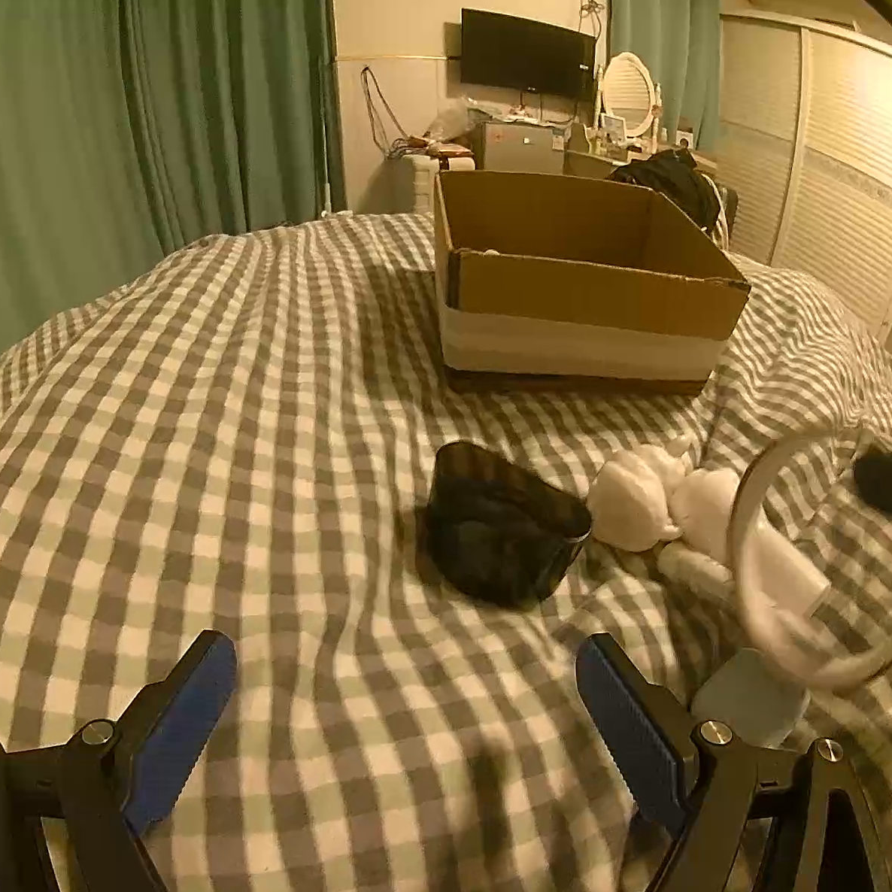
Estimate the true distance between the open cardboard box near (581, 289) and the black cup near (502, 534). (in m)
About 0.17 metres.
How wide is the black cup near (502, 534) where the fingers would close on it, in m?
My estimate is 0.07 metres.
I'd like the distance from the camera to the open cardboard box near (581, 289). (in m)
Depth: 0.24 metres.
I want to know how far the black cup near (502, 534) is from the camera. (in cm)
About 18 centimetres.
